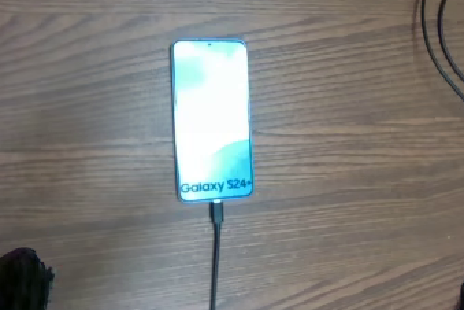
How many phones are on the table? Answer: Just one.
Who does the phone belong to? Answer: I can't tell from the photo who owns it.
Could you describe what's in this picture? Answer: A smartphone with a lit screen lies on a brown wood-grain surface with a black cable plugged into its bottom end, and another black cable curves in at the upper right.
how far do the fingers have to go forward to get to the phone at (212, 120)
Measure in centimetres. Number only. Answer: 32.7
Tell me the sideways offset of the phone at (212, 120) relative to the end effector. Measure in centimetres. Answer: left 4.8
